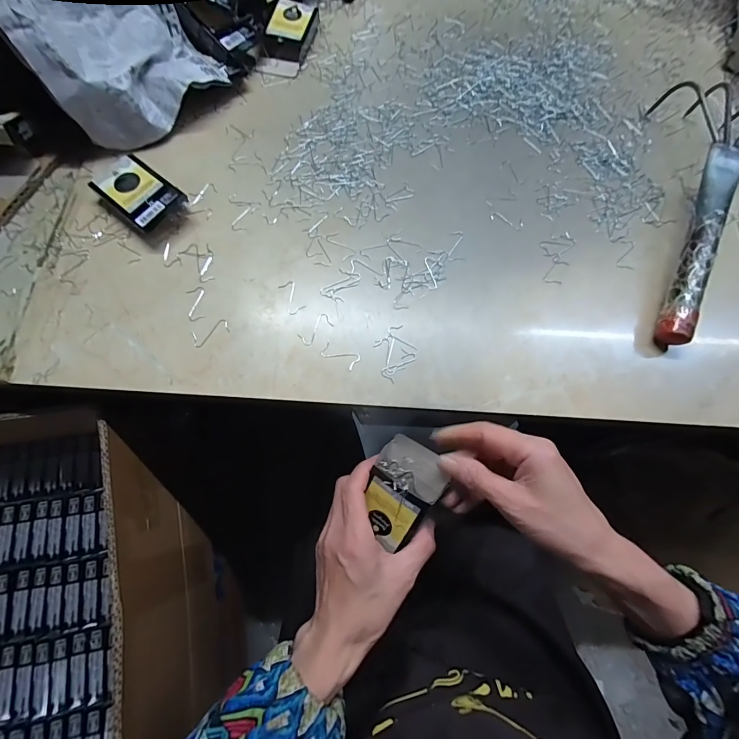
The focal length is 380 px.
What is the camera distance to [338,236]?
0.383 meters

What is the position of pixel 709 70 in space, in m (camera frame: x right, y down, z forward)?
(0.428, -0.378, 0.472)

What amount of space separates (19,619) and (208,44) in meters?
0.688

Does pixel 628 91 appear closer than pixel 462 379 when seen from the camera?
No

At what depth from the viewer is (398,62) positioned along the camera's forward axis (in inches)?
18.10

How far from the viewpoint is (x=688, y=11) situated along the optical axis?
0.503m

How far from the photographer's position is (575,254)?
0.382 metres

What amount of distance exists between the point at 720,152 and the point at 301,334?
0.444 metres

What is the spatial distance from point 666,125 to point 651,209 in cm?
13.1

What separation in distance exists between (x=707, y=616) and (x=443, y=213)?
1.235ft

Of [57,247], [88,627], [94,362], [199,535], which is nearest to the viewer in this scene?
[94,362]

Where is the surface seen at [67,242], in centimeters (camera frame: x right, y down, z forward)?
(-31.0, -13.1, 37.1)

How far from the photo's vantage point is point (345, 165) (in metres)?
0.409

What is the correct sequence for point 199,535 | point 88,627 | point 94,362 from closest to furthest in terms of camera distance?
point 94,362, point 88,627, point 199,535

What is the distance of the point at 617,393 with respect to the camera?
0.339 meters

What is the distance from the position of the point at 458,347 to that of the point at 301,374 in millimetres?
147

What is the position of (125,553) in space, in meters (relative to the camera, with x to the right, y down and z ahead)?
(-0.223, 0.167, 0.342)

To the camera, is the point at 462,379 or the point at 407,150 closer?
the point at 462,379

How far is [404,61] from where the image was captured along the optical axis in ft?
1.509

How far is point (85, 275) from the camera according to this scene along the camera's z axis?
1.182 feet

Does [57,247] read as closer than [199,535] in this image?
Yes

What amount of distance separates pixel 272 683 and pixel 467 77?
63.8cm

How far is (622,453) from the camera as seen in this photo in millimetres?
673
